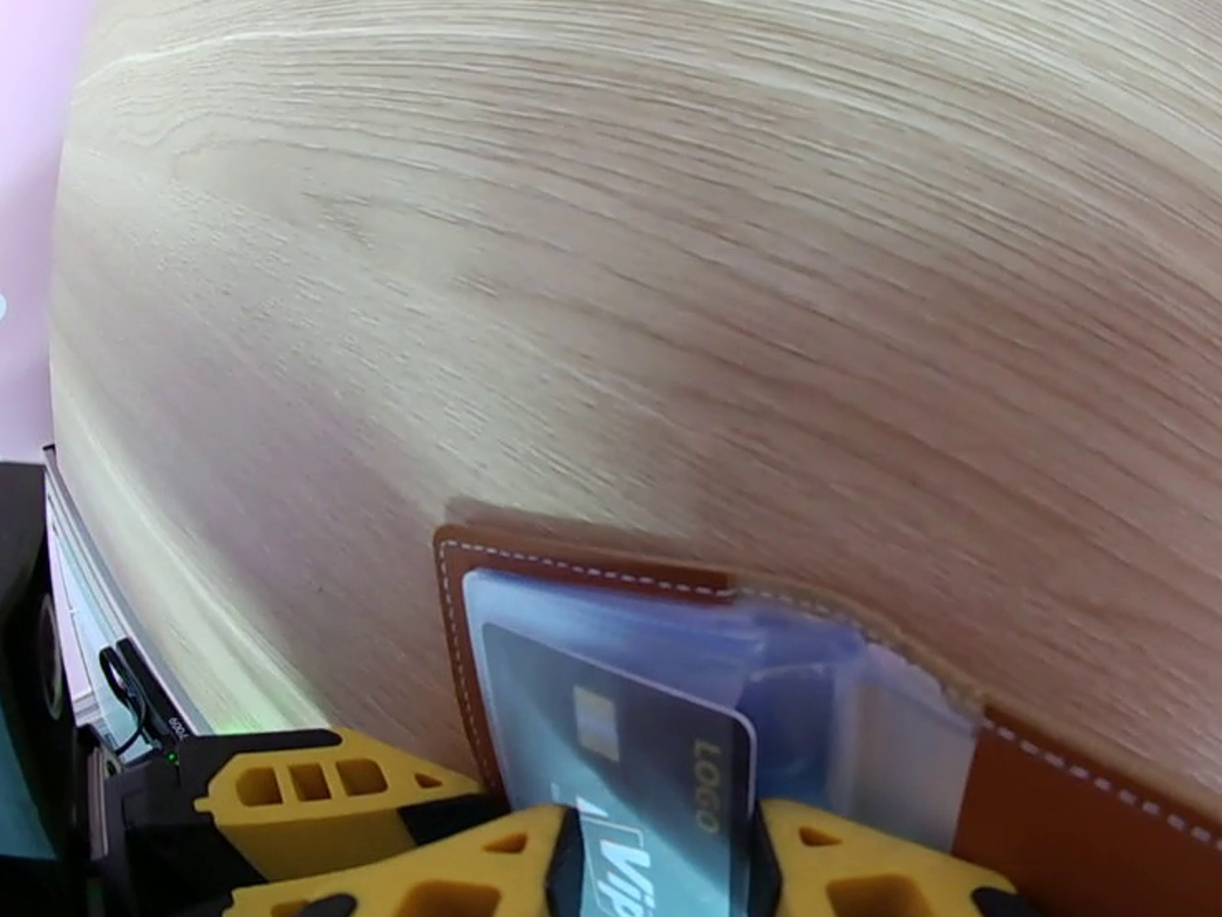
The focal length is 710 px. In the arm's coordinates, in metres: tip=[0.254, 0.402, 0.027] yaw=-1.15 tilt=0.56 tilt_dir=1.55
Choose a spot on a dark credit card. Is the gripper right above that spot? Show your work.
Dark credit card: at (664, 778)
Where the gripper would land: (685, 814)
Error right in the picture ~ -0.004 m
Error up in the picture ~ 0.005 m
Picture right, in the arm's axes = (cos(yaw), sin(yaw)) = (cos(-1.15), sin(-1.15)) = (0.408, -0.913)
Picture up, in the arm's axes = (-sin(yaw), cos(yaw)) = (0.913, 0.408)
Move = error right * picture right + error up * picture up = -0.004 * (0.408, -0.913) + 0.005 * (0.913, 0.408) = (0.003, 0.006) m
Target = tip + move = (0.254, 0.402) + (0.003, 0.006) = (0.257, 0.408) m
Distance to move = sqrt(0.003**2 + 0.006**2) = 0.007 m
Lined up (within 0.02 m)? 0.007 < 0.02, so yes
